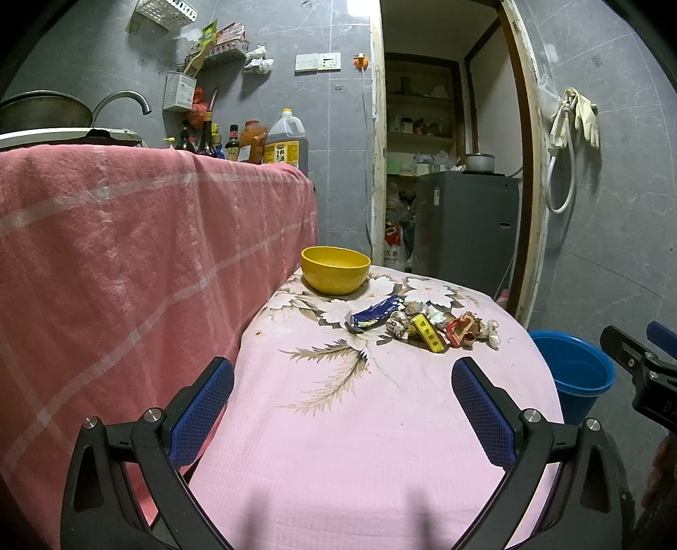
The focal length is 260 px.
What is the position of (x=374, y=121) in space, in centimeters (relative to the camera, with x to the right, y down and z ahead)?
(12.0, -57.2, 77.2)

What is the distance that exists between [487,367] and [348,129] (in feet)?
2.735

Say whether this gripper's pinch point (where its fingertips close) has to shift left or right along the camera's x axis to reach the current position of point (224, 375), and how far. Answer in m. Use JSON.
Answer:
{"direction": "left", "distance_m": 0.049}

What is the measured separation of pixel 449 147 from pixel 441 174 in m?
1.028

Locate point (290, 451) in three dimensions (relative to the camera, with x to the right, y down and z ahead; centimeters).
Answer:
(-4.1, 13.9, 18.3)

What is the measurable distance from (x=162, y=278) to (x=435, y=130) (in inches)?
89.29

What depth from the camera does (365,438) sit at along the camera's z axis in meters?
0.199

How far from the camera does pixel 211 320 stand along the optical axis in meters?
0.253

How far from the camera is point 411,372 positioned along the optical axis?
0.917 ft

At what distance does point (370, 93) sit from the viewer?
736 millimetres

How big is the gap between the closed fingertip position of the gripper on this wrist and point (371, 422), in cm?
12.9

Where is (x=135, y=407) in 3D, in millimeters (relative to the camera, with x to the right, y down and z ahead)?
(-158, 94, 137)

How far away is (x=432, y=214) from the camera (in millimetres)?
1332

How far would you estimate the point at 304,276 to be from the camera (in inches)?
21.17

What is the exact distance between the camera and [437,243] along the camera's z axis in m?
1.296

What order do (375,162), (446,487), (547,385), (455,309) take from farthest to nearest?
(375,162), (455,309), (547,385), (446,487)

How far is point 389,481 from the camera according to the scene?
0.511ft

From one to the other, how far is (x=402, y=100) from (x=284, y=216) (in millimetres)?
1967

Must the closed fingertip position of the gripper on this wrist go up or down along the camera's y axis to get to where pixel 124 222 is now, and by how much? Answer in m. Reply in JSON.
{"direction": "up", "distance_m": 0.078}

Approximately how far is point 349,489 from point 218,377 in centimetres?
14.0

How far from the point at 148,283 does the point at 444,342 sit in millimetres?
336

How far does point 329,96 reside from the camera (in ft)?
2.442

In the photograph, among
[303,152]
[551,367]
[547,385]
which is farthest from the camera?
[303,152]

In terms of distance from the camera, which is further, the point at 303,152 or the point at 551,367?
the point at 303,152

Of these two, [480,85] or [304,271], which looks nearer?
[304,271]

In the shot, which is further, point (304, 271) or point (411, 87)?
point (411, 87)

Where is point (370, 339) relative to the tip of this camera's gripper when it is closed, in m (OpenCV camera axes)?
(0.040, 0.038, 0.209)
